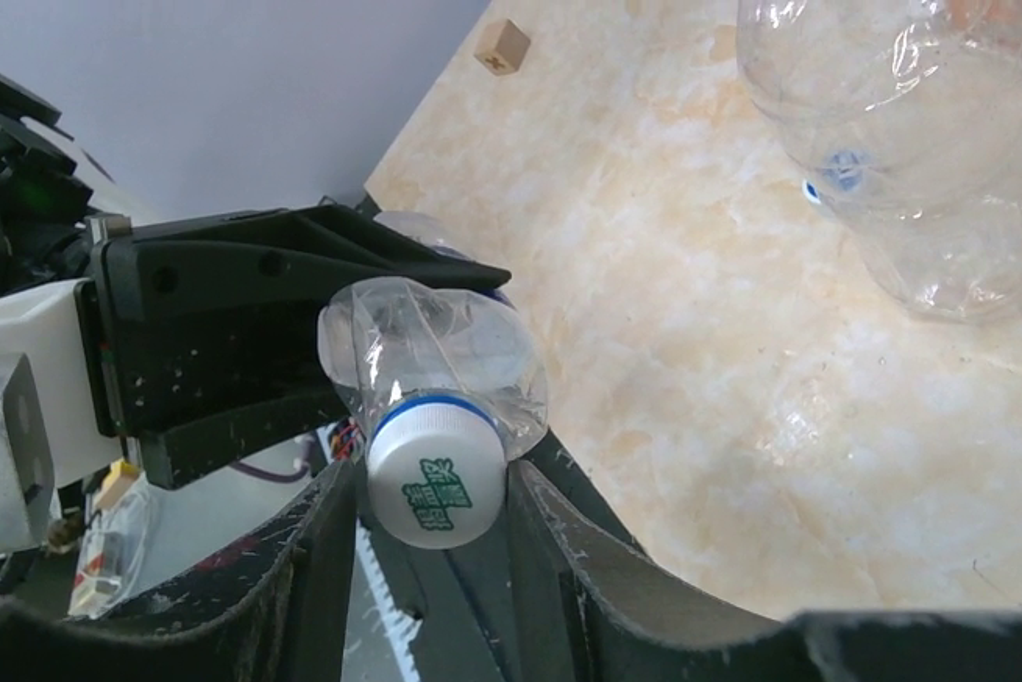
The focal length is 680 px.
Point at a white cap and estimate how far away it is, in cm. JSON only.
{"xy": [437, 461], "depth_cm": 13.5}
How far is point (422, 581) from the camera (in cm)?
42.4
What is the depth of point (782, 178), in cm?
34.9
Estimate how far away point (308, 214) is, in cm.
24.8
